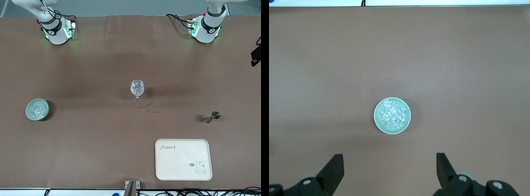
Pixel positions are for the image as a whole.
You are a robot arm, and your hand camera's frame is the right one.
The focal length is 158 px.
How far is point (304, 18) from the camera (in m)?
0.624
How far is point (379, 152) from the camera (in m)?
0.631
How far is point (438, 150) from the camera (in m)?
0.636
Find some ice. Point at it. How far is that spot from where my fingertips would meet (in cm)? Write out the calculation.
Where the fingertips would meet: at (390, 156), depth: about 16.4 cm
Ice: at (392, 115), depth: about 60.7 cm
Ahead = object depth - fingertip depth = 60.7 - 16.4 = 44.3 cm
Right of the fingertips: about -2.0 cm
Down from the fingertips: about 0.6 cm
Straight-line distance = sqrt(ahead^2 + right^2 + down^2) = sqrt(44.3^2 + (-2.0)^2 + 0.6^2) = 44.3 cm
